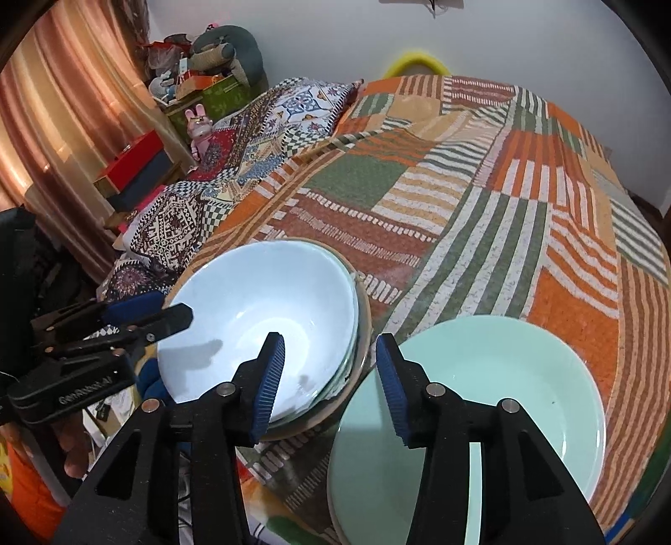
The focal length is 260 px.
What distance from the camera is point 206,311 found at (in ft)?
0.61

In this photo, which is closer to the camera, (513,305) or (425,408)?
(425,408)

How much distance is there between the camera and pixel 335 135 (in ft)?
1.67

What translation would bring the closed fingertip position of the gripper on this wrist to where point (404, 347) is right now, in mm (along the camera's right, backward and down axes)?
(46, -23, 6)

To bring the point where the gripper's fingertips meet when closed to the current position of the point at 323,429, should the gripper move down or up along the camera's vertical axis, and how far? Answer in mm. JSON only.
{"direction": "down", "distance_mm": 66}

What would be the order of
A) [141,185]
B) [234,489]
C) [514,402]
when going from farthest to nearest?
1. [141,185]
2. [514,402]
3. [234,489]

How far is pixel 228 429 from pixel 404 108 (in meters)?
0.65

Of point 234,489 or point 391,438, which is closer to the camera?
point 234,489

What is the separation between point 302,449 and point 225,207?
50.8cm

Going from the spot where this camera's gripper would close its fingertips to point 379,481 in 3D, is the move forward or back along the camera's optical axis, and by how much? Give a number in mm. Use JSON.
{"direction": "back", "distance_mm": 20}

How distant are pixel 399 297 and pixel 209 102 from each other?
4.622 feet

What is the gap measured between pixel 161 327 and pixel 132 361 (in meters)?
0.04

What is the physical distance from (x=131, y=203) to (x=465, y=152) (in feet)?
3.14

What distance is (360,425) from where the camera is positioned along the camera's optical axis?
5.05 inches

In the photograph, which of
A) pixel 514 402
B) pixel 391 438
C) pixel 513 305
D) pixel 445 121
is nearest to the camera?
pixel 514 402

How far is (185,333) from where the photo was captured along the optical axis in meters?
0.17

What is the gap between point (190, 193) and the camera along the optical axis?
0.62 m

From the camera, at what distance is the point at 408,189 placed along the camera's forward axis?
0.934 feet

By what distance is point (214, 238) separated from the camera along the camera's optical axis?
38.3cm

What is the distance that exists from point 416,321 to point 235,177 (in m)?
0.61

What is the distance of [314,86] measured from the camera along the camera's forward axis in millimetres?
578

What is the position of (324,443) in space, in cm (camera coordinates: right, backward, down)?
(-0.3, -14.8, 11.0)

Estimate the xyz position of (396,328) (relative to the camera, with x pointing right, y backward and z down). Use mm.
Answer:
(51, -190, 38)

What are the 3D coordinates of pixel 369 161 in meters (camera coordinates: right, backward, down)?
(0.057, -0.333, -0.164)

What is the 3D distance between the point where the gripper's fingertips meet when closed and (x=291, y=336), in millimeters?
61

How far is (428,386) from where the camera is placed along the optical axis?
77 mm

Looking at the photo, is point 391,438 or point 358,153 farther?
point 358,153
